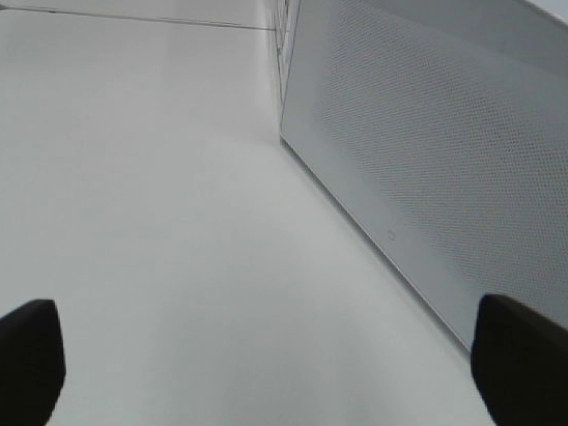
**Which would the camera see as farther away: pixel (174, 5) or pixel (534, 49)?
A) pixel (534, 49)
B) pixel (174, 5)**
B)

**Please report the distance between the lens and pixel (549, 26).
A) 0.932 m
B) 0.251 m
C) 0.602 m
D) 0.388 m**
B)

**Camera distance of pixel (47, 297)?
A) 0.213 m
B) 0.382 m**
B)

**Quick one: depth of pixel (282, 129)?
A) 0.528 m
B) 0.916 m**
A)

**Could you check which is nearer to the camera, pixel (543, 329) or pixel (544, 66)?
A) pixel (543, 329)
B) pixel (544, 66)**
A)

